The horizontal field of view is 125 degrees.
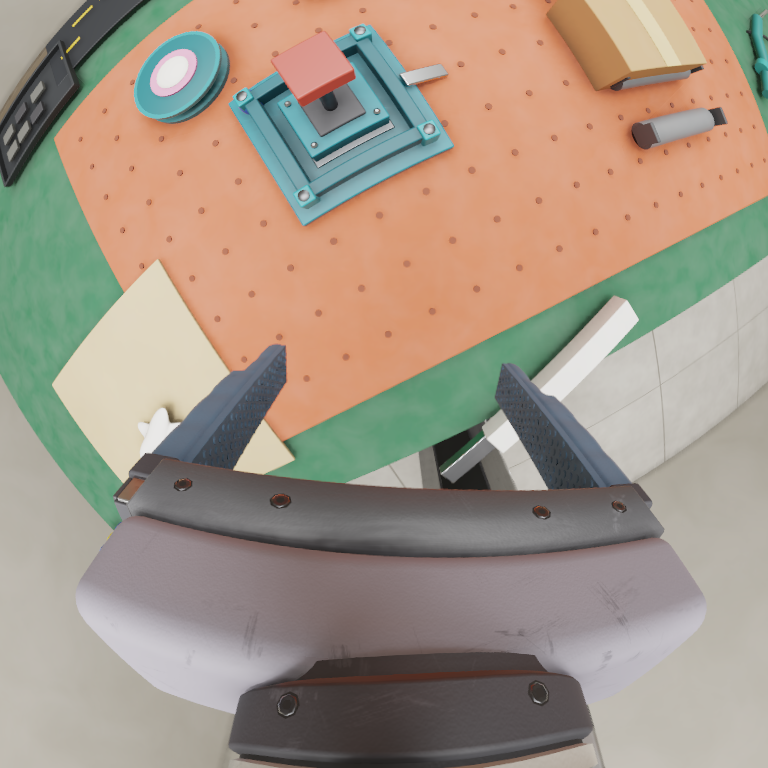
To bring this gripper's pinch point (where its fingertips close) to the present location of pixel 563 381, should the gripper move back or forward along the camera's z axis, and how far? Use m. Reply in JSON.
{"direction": "forward", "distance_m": 0.167}

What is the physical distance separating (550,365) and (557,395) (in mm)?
37

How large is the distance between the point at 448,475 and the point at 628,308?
0.31 metres

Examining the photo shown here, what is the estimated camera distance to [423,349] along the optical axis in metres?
0.40

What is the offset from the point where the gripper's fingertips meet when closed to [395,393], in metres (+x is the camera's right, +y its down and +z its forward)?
(0.008, 0.019, 0.225)

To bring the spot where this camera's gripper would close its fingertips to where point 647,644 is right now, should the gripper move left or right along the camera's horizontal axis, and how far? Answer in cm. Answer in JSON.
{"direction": "right", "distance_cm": 4.2}

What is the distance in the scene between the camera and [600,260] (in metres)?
0.35

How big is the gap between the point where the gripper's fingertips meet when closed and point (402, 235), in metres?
0.21

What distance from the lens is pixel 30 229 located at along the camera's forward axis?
32.4 cm

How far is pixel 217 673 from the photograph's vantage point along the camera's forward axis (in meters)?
0.04

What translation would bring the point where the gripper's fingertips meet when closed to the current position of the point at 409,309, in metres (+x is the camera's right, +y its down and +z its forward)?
(0.022, -0.075, 0.174)

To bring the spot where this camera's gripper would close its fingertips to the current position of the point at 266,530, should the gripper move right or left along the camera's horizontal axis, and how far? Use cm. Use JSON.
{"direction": "left", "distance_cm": 2.9}

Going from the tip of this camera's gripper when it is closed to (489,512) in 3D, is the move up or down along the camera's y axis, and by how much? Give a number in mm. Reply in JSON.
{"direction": "down", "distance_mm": 36}

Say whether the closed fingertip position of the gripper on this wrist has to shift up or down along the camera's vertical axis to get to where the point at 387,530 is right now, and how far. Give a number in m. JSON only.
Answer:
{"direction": "down", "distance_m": 0.036}

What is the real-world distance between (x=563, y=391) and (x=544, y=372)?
3.3cm

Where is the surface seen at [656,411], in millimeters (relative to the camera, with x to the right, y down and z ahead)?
(1229, 124, 1254)

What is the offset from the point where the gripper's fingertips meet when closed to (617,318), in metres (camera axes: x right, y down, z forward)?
(0.265, -0.069, 0.133)

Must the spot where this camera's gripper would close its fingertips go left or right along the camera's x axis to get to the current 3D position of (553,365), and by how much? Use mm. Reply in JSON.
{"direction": "right", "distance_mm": 196}

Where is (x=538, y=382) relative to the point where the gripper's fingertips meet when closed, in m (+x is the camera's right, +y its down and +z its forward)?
(0.178, 0.005, 0.183)

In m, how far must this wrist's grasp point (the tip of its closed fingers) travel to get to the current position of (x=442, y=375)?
0.22
